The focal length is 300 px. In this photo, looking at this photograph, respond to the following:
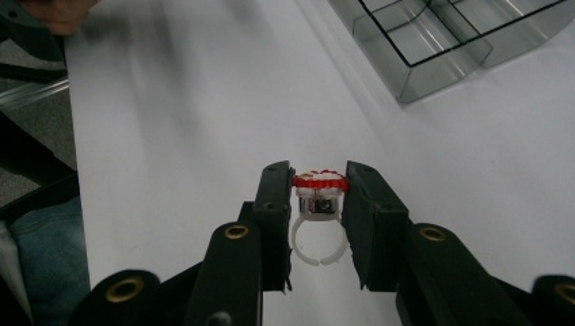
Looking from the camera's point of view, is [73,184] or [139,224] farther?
[73,184]

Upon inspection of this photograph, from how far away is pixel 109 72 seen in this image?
0.246 m

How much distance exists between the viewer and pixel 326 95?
0.689ft

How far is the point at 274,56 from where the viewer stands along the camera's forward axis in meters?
0.230

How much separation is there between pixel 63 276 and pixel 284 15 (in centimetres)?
31.7

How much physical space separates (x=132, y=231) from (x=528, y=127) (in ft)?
0.855

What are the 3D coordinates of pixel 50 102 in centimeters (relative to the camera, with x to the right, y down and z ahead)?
(-88.9, -22.7, 110.0)

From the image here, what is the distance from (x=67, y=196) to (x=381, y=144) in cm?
45.8

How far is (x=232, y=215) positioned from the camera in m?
0.188

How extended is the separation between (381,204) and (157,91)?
0.704 feet

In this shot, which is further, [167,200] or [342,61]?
[342,61]

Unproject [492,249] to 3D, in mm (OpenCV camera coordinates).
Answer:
(112, 47, 159)

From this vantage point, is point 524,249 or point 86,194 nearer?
point 524,249

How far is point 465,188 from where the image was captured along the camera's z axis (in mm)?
173

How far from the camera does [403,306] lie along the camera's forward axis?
0.067 metres

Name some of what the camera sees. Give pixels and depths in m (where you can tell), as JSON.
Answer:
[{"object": "small white plastic ring", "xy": [318, 218]}, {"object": "blue trouser leg", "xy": [46, 250], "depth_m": 0.294}]

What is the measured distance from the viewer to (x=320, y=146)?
197 millimetres

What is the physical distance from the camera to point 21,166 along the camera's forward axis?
1.404 ft
